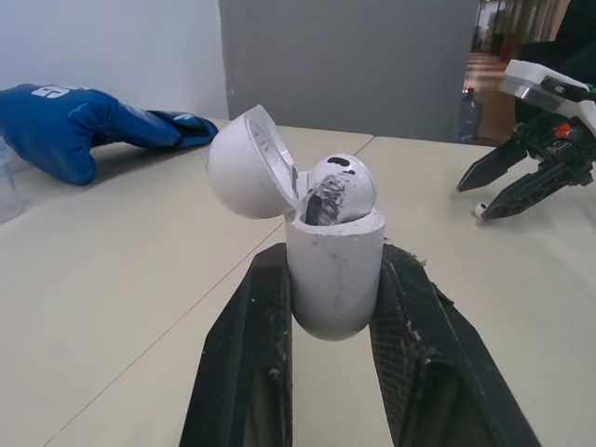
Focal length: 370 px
Point (178, 344) is at a depth of 231 millimeters.
Taking depth into account, the lid at (244, 174) and point (295, 233) are 15 millimeters apart.
Of the lid at (244, 174) and point (27, 120), the one in front from the camera's view is the lid at (244, 174).
The distance separating point (178, 344) and point (136, 391) is roughly 37 millimeters.
In this image, the depth of point (136, 391) is roughly 200 millimeters.
In this photo, of point (97, 400) and point (369, 210), the more distant one is point (97, 400).
distance from point (369, 210) to point (97, 400) is roughly 198 millimeters
